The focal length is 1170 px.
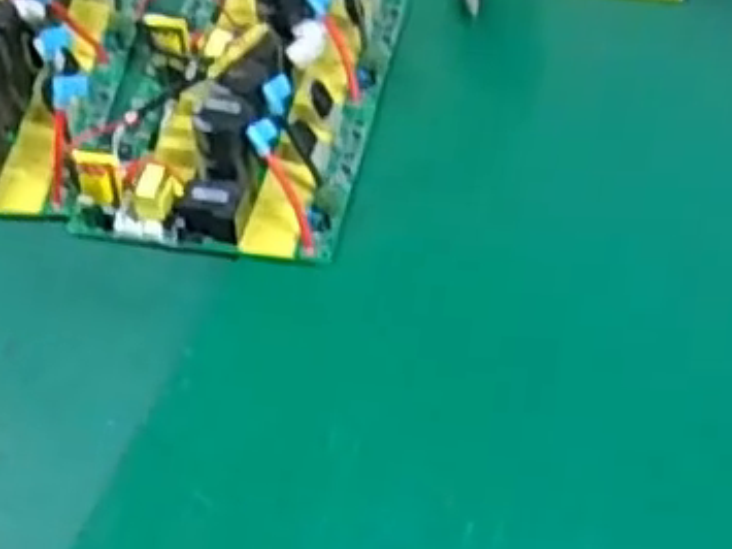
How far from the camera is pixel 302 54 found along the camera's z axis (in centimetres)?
66.2

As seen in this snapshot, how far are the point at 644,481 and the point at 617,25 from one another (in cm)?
35.2

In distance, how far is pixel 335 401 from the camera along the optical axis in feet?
1.72

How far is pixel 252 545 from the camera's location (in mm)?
467

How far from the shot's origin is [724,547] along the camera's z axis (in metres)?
0.48

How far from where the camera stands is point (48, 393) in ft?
1.70

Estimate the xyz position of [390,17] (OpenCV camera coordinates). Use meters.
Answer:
(0.015, -0.159, 0.727)

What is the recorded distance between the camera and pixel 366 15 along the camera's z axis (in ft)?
2.32

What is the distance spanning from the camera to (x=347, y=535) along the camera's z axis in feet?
1.54

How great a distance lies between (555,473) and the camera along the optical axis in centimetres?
50.1

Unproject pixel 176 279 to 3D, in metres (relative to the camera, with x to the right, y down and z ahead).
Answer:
(-0.093, 0.003, 0.566)

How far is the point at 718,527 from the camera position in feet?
1.59

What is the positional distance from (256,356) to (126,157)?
161 mm

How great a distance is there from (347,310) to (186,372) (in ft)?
0.28

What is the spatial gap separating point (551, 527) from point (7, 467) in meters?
0.23

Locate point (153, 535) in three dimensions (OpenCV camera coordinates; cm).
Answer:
(-8.6, 10.6, 46.8)
